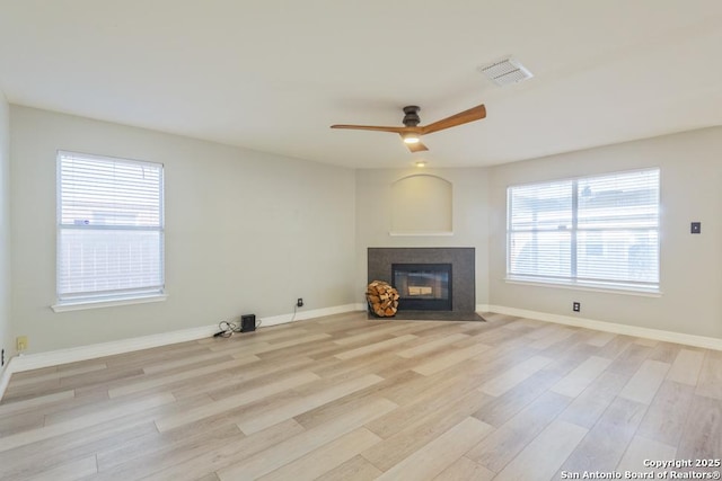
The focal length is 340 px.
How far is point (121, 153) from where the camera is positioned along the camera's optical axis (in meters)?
3.58

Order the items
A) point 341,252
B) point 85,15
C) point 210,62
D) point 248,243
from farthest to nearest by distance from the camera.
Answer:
point 341,252 > point 248,243 > point 210,62 > point 85,15

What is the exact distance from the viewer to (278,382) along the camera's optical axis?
111 inches

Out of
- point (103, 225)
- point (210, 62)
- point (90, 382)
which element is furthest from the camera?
point (103, 225)

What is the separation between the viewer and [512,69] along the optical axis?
2.37 meters

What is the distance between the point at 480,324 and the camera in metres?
4.70

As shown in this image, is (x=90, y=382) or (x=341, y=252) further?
(x=341, y=252)

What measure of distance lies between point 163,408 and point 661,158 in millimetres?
5576

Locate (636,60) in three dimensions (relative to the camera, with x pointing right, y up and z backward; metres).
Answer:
(1.87, 1.22, -2.31)

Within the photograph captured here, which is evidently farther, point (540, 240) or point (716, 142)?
point (540, 240)

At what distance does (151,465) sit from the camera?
70.7 inches

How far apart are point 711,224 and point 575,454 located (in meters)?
3.43

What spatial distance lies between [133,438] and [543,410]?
265cm

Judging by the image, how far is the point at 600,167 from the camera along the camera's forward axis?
4426mm

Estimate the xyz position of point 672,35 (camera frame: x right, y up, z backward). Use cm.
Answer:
(185, 122, -202)

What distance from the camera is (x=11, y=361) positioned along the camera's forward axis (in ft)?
9.93

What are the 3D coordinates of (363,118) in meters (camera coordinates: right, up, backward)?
(0.03, 1.21, -3.39)

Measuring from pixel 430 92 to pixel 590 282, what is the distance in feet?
11.8

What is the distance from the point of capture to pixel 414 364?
3.22 m

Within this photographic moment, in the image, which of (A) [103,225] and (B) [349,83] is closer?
(B) [349,83]

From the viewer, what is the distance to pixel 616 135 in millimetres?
3955

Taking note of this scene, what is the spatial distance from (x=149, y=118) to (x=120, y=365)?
2.41 metres

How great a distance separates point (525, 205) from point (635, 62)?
3.06 meters
